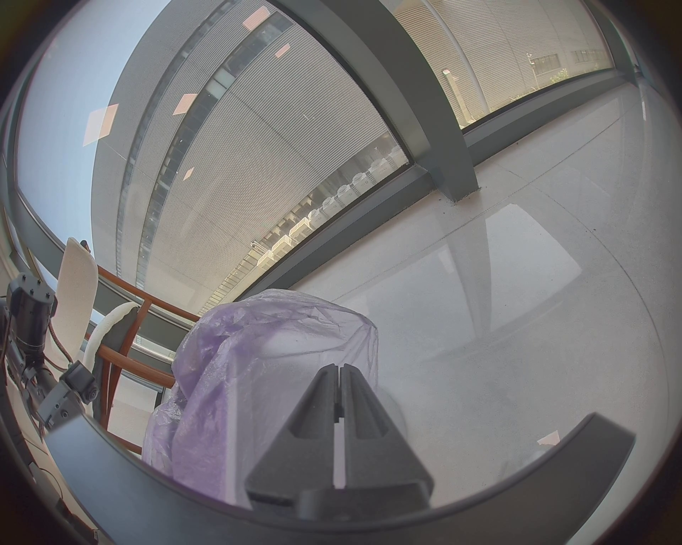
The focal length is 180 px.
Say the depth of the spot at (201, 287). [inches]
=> approximately 28.5 in
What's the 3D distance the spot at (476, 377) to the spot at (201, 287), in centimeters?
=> approximately 97.0 cm
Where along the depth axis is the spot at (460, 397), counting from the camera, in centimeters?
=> approximately 17.7 cm
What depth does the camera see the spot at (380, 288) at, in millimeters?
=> approximately 350 mm
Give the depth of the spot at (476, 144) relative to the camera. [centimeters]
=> approximately 29.5 cm
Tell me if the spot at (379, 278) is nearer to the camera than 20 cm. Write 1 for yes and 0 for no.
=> 0
